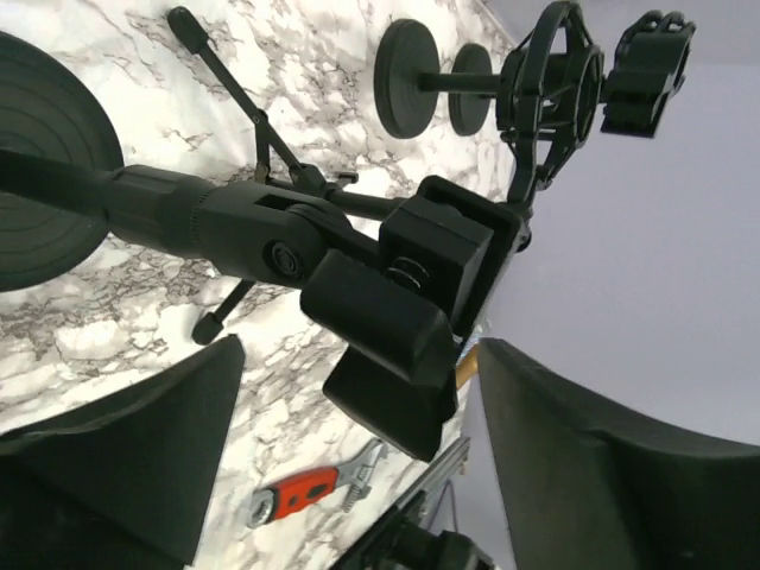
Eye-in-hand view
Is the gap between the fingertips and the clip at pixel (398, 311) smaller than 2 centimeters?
No.
